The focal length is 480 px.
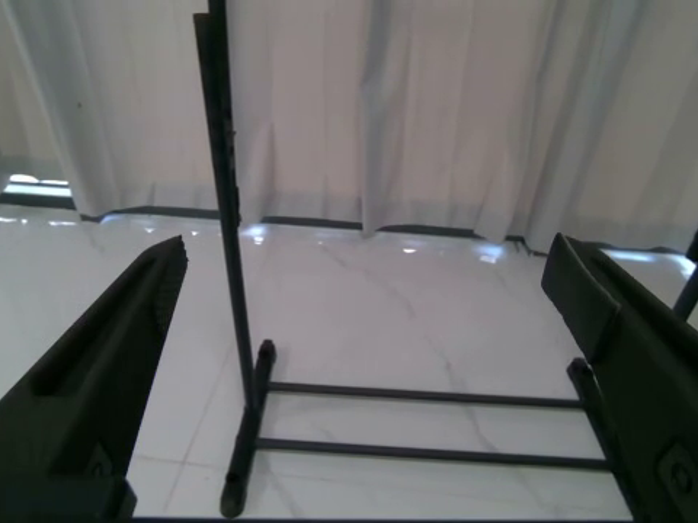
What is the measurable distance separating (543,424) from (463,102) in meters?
0.901

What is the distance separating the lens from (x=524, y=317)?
127.9 cm

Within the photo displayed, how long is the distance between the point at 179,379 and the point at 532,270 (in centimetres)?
105.3

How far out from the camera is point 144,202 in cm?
161.6

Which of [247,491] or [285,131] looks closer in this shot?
[247,491]

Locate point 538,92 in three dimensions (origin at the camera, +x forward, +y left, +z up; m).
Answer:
(1.324, -0.525, 0.470)

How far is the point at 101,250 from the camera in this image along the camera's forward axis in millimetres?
1437

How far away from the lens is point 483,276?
1.425m

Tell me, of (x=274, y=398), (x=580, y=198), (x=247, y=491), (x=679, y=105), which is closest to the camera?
(x=247, y=491)

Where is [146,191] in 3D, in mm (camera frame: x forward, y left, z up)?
(1607, 706, 245)

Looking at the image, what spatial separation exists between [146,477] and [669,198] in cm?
160.9

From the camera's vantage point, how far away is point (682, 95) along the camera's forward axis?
4.266ft

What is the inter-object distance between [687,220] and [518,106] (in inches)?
26.44

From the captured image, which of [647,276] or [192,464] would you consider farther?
[647,276]

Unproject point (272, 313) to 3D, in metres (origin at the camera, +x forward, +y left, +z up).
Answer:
(1.245, 0.203, -0.138)

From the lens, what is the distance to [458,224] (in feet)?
5.171

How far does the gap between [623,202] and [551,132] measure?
0.353 meters

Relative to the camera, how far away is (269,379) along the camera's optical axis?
41.05 inches

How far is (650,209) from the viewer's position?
1502mm

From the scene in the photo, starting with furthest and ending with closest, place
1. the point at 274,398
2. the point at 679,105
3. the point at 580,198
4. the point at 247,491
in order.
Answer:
the point at 580,198 → the point at 679,105 → the point at 274,398 → the point at 247,491

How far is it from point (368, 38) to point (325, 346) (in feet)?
2.758

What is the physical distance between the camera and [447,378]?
3.555 feet

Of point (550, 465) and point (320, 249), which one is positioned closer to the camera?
point (550, 465)
